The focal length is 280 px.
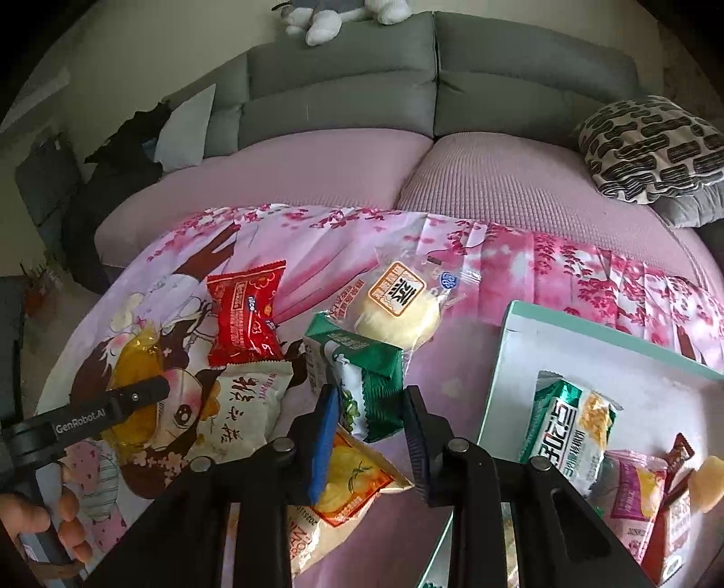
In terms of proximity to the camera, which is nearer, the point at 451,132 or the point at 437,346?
the point at 437,346

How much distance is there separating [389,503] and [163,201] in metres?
0.95

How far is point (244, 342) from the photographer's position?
18.6cm

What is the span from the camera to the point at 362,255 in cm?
26.8

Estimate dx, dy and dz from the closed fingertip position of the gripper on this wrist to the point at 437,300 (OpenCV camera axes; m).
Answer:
(0.046, -0.048, 0.050)

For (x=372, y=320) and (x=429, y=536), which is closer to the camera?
(x=429, y=536)

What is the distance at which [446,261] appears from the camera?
253 mm

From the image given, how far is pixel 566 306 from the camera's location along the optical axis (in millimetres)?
198

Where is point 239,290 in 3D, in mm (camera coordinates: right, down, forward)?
(-97, -21, 196)

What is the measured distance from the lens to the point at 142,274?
312 mm

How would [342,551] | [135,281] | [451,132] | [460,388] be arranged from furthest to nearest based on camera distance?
[451,132]
[135,281]
[460,388]
[342,551]

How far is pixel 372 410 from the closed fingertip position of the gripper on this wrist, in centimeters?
1.5

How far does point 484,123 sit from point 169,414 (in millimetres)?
934

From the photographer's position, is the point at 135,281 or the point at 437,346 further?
the point at 135,281

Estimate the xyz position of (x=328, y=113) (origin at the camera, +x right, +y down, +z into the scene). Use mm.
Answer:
(-127, -685, 743)

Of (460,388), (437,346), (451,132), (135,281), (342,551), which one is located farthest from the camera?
(451,132)

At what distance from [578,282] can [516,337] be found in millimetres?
114

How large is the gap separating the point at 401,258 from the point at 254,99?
1.17 meters

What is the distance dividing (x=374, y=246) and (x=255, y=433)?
0.670 feet

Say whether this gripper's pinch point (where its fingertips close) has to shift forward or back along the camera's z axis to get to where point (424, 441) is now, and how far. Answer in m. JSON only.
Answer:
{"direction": "back", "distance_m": 0.051}

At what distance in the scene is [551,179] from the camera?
1.178 feet

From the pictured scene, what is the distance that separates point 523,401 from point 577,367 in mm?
57

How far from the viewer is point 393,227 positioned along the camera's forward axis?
29.8 centimetres

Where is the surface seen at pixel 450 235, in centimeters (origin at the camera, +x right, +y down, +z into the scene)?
(9.1, -8.9, 28.3)

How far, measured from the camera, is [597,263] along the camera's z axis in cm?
23.1

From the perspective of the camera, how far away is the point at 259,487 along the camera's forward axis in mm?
56

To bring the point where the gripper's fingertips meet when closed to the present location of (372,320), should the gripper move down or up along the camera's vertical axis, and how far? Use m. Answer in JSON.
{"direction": "up", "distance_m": 0.035}
